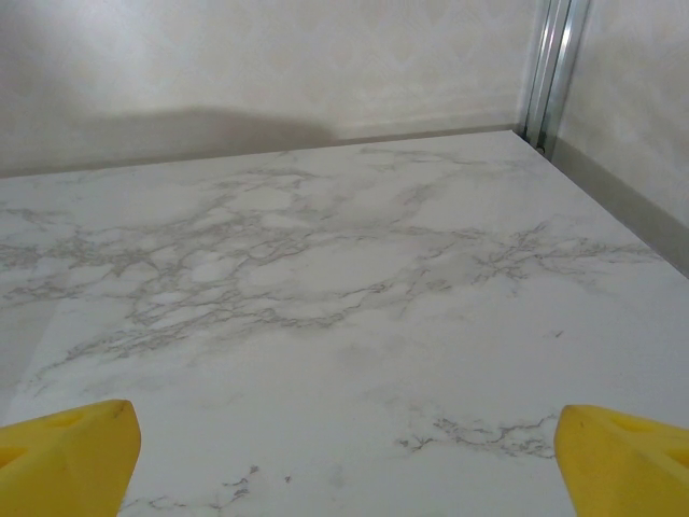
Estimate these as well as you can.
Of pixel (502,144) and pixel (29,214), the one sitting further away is pixel (502,144).
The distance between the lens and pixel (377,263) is 0.292 m.
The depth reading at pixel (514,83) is 0.460 m.
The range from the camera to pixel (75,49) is 0.388 m.
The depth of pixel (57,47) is 0.385 m.
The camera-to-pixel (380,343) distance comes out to 0.235 m.
